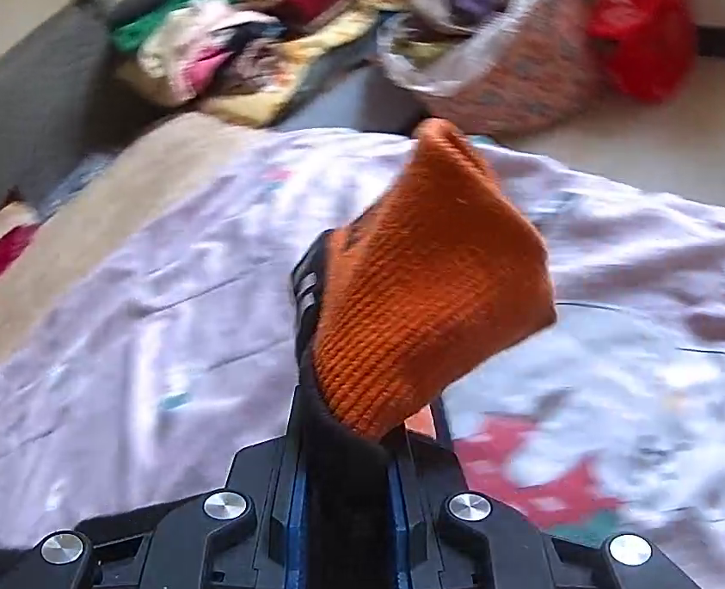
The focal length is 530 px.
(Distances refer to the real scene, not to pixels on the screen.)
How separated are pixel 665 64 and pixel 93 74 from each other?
184.0cm

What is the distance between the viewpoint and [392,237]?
0.321 ft

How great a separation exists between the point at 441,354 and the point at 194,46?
151.5 cm

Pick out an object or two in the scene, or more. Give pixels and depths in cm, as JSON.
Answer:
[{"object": "red bag", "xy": [647, 33], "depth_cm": 99.3}]

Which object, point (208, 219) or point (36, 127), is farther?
point (36, 127)

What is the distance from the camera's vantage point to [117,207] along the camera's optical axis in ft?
3.250

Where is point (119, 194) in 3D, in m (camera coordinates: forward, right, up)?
(1.068, -0.536, 0.218)

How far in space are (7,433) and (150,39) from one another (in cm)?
127.8

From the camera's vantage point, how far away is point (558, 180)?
0.294 metres

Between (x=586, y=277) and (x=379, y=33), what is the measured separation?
4.749 ft

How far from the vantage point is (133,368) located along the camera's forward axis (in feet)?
1.334

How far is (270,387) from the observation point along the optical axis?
0.299 m

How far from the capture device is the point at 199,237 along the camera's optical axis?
0.544m

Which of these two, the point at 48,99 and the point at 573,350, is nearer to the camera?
the point at 573,350

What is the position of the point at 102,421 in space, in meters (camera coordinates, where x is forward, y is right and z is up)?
(0.382, -0.209, -0.105)

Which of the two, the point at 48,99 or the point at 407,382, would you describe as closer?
the point at 407,382

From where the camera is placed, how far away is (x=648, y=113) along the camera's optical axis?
3.592 feet

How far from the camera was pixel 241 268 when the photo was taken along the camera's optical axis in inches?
17.87
